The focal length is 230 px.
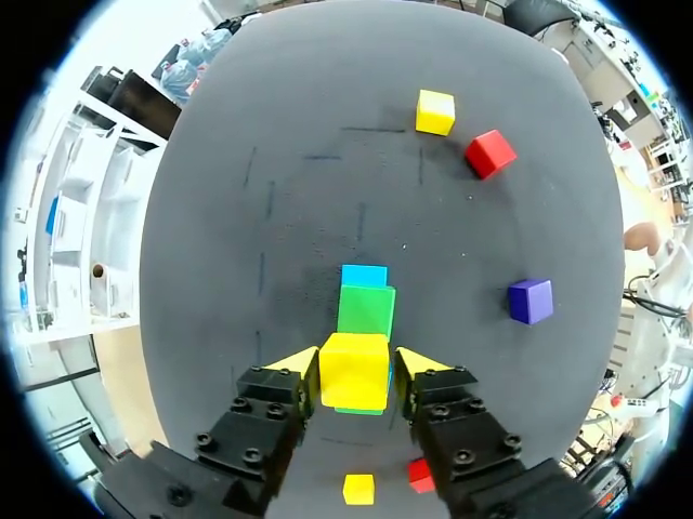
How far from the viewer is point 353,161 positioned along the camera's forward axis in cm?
18.5

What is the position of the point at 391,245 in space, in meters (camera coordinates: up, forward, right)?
(0.015, 0.179, 0.027)

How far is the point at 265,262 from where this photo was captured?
0.189m

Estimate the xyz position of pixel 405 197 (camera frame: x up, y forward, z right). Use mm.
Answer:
(55, 180, 40)

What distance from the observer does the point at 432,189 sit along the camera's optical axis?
17.8 cm

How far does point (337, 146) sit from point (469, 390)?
20.4cm

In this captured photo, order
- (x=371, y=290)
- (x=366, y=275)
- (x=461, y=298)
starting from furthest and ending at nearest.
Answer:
(x=461, y=298), (x=366, y=275), (x=371, y=290)

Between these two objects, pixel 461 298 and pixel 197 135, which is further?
pixel 197 135

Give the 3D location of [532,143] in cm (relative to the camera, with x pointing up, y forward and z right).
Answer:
(13.4, 16.9, 19.4)

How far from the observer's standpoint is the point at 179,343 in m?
0.196

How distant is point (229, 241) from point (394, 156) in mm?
172

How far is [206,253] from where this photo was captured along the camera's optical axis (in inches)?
7.69

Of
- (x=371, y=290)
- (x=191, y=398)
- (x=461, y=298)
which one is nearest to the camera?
(x=371, y=290)

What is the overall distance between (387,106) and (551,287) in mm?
242

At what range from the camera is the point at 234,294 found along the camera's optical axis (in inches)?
7.51

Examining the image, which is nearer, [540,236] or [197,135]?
[540,236]

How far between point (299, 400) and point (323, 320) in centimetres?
11.2

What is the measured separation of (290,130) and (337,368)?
213 mm

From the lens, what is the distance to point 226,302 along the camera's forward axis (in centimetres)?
19.1

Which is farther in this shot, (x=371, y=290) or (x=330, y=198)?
(x=330, y=198)

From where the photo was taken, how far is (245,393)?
0.066 metres

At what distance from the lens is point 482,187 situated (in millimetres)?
174

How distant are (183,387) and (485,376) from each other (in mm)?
344
